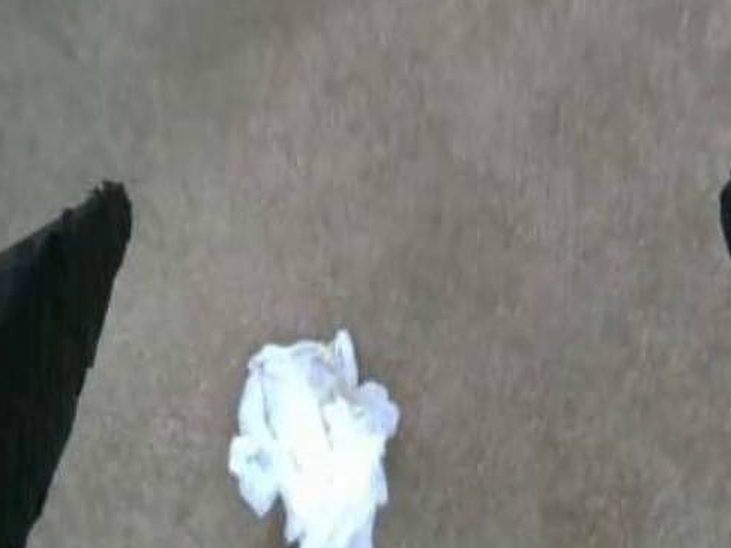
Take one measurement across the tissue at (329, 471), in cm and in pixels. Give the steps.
Real span ≈ 7.2 cm
Opposite edges: (227, 456), (385, 480)
Span in the image = √((385 - 227)² + (480 - 456)²) = 160 px
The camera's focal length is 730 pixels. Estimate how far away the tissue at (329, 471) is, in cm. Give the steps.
Distance from the camera = focal length × real span / span in the image = 730 × 7.2 / 160 = 32.9 cm
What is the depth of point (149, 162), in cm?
36.3
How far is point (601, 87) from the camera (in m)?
0.370
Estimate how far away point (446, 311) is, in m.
0.352
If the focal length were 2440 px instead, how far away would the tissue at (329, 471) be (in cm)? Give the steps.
Distance from the camera = focal length × real span / span in the image = 2440 × 7.2 / 160 = 109.8 cm
